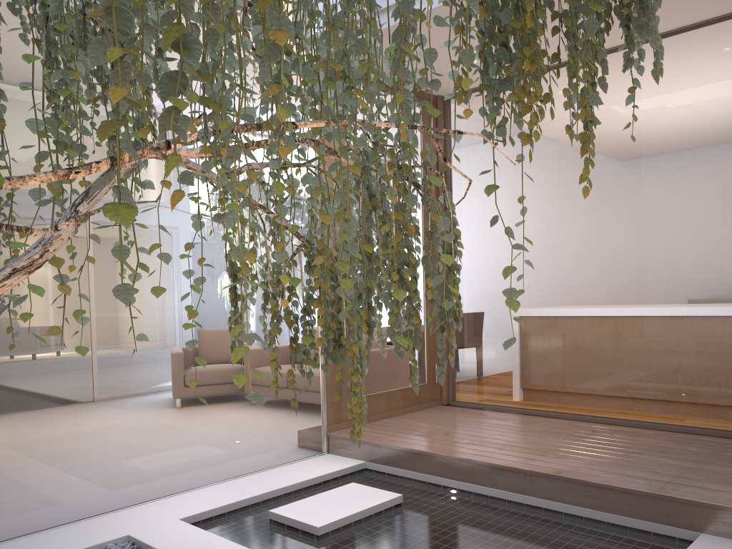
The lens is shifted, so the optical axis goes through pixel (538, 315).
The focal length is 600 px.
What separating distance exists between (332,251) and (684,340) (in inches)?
93.0

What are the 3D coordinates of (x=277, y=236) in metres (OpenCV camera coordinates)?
(-0.74, -0.22, 1.70)

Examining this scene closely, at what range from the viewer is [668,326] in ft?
12.4

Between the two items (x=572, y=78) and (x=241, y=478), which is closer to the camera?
(x=572, y=78)

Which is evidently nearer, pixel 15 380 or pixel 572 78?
pixel 572 78

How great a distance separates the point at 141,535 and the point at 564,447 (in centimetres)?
207

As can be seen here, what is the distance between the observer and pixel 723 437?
362 centimetres

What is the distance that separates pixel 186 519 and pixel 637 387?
2.60 meters

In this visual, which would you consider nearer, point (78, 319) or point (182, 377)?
point (78, 319)

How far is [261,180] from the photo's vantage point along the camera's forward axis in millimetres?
1634

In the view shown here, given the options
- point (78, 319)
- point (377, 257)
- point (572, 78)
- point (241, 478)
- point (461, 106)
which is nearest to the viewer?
point (572, 78)

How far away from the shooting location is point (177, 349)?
3212 mm

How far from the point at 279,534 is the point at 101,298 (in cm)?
146

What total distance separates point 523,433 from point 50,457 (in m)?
2.39

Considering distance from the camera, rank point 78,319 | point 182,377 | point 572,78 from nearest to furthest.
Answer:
point 572,78 < point 78,319 < point 182,377

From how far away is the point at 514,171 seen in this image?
4415 mm

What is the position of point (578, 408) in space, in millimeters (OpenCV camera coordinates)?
(314, 648, 4172)

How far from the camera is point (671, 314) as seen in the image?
3.75 meters

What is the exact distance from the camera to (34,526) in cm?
272

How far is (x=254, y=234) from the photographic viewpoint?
65.3 inches

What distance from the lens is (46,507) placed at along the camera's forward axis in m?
2.76

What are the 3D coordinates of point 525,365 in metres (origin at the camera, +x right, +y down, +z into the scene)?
(-0.06, 0.37, 4.42)

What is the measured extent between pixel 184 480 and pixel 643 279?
287 centimetres
